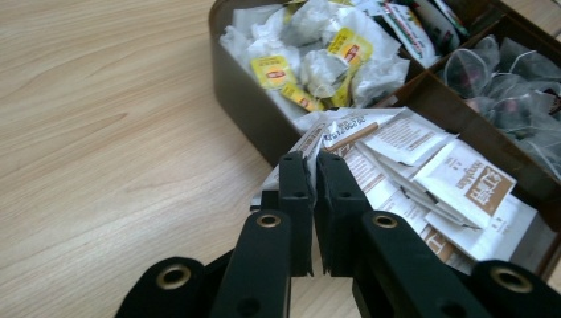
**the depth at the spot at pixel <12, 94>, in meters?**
0.204

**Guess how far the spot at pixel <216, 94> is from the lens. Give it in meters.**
0.225

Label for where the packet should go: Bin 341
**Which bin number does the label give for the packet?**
The label says the packet should go in bin 341.

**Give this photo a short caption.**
Robot gripper at a tea and sachet organizer

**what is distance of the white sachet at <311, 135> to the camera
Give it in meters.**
0.142

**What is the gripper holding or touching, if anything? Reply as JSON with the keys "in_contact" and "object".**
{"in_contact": true, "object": "white paper sachet"}

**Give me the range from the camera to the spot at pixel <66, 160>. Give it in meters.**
0.189

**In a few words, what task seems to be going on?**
Moving a packet out of or into a box

